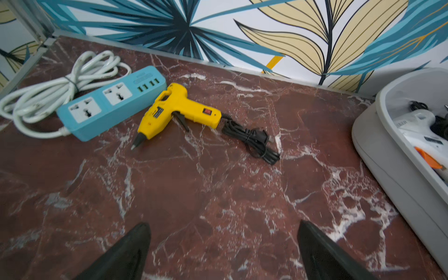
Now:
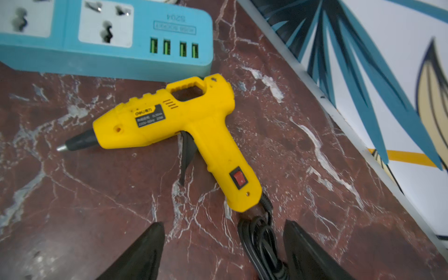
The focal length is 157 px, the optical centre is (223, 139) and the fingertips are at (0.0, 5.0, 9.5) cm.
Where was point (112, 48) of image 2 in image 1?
[126, 99]
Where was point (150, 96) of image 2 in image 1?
[152, 106]
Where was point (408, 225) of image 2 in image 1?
[297, 87]
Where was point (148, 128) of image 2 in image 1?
[160, 117]
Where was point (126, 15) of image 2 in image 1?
[122, 86]
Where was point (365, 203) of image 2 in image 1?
[271, 91]
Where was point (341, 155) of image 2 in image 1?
[247, 81]
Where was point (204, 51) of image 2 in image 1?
[160, 78]
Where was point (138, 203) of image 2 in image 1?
[176, 152]
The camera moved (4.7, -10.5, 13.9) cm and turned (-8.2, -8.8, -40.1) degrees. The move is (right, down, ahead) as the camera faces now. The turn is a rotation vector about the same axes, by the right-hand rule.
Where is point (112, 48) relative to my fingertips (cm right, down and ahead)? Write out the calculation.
Same point in image 1: (126, 99)
Lens distortion: small
Corrected for the turn = (126, 99) rotated by (8.2, 8.8, 40.1) degrees = (204, 32)
Shift in x = 204 - 112 = 92 px
Pixels from centre = 204 - 223 = -19 px
Depth = (focal length · move right - pixels from centre · move ahead) / shift = (157 · 4.7 - (-19) · 13.9) / 92 = (737.9 - (-264.1)) / 92 = 1002 / 92 = 10.9 cm
Right of the camera ≈ -7.7 cm
Down from the camera ≈ -5.9 cm
Offset = (right, down, depth) - fingertips = (-7.7, -5.9, 10.9) - (0.0, 5.0, 9.5) = (-7.7, -10.9, 1.4) cm
Between the fingers? no
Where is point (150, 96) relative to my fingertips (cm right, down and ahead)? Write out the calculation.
Same point in image 1: (152, 106)
Lens distortion: small
Corrected for the turn = (152, 106) rotated by (8.2, 8.8, 40.1) degrees = (220, 54)
Shift in x = 220 - 150 = 70 px
Pixels from centre = 220 - 223 = -3 px
Depth = (focal length · move right - pixels from centre · move ahead) / shift = (157 · 4.7 - (-3) · 13.9) / 70 = (737.9 - (-41.7)) / 70 = 779.6 / 70 = 11.1 cm
Right of the camera ≈ -5.1 cm
Down from the camera ≈ -2.8 cm
Offset = (right, down, depth) - fingertips = (-5.1, -2.8, 11.1) - (0.0, 5.0, 9.5) = (-5.1, -7.8, 1.6) cm
Between the fingers? no
